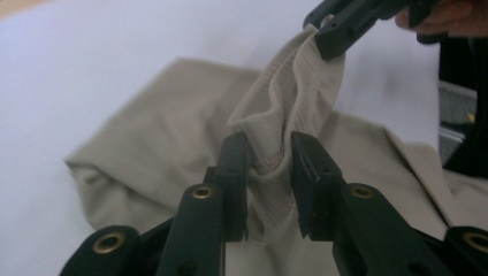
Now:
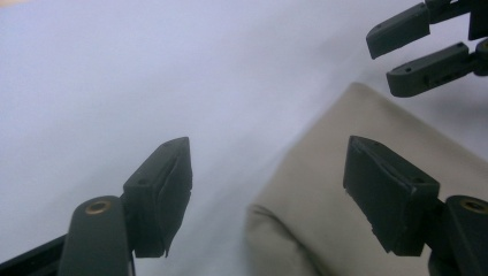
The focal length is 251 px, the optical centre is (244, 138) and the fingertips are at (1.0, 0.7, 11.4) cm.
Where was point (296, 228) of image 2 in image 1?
[129, 182]
